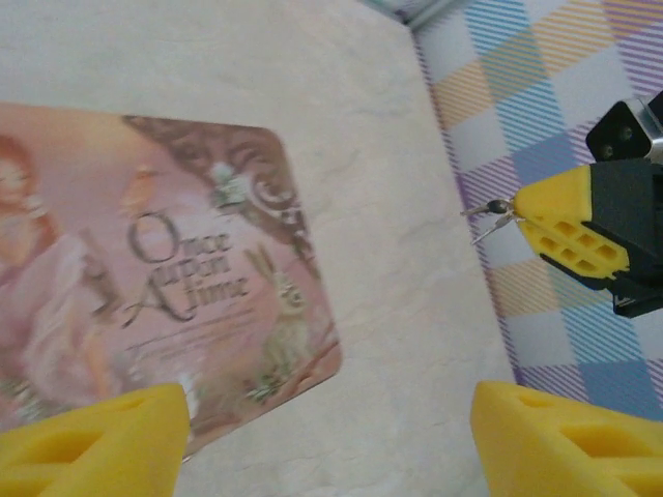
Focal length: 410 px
camera distance difference pixel (466,68) vs pixel (239,479):
40 centimeters
depth of pixel (154,231):
21 centimeters
Distance (pixel (47,424), pixel (239,479)):
27 centimeters
depth at pixel (164,91):
34 centimeters
far object pixel (479,94) vs pixel (47,424):
Pixel (479,94)
pixel (164,91) → pixel (154,231) length:
18 centimeters
